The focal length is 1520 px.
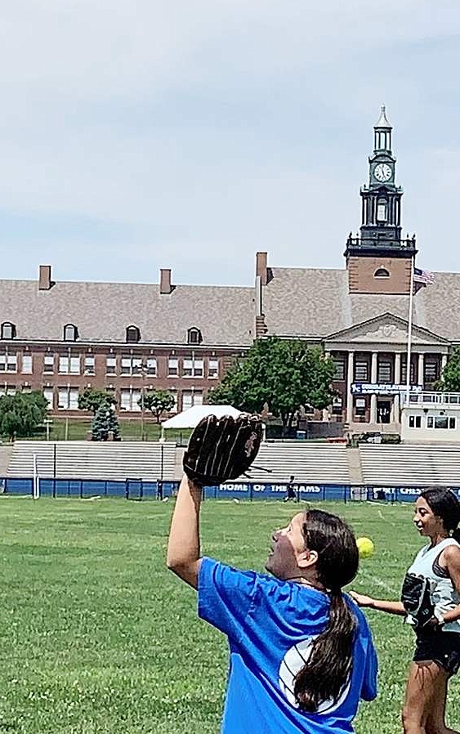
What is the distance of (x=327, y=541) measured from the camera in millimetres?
4999

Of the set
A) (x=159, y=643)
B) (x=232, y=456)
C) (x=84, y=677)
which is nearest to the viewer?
(x=232, y=456)

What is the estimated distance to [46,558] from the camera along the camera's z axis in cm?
2868

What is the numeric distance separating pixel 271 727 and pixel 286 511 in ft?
170

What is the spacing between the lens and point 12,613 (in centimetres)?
1860

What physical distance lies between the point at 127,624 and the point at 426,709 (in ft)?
31.8

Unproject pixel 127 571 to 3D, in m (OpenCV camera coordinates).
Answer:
(-1.75, 3.51, 25.76)

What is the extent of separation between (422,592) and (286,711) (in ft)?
12.3

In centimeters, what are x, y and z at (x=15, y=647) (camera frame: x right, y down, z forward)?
(-222, 290, 1543)

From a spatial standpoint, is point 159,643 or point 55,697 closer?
point 55,697

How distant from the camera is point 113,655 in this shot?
1490cm

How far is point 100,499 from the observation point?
210 feet

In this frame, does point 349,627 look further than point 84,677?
No

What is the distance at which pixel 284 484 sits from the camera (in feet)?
213

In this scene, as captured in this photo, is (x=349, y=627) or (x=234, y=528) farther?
(x=234, y=528)

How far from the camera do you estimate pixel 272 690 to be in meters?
4.87

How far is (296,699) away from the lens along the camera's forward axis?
4859 mm

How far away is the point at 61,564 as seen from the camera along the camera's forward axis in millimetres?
27263

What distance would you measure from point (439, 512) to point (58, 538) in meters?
28.2

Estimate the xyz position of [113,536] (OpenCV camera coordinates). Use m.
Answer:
(-2.86, 4.15, 36.84)

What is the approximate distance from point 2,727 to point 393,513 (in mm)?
44989

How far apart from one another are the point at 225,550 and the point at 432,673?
23.5 metres

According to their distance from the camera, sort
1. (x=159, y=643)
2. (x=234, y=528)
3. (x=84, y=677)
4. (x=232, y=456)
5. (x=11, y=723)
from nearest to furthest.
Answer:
(x=232, y=456) → (x=11, y=723) → (x=84, y=677) → (x=159, y=643) → (x=234, y=528)
